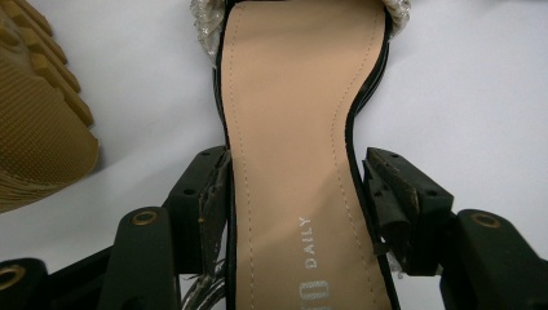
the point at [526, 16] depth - 16 centimetres
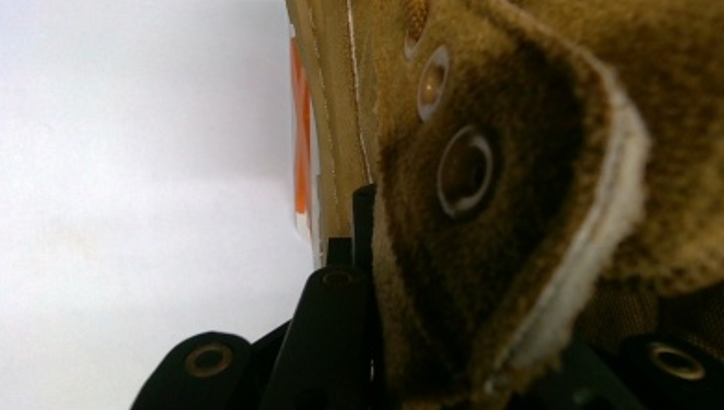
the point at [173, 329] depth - 35 centimetres
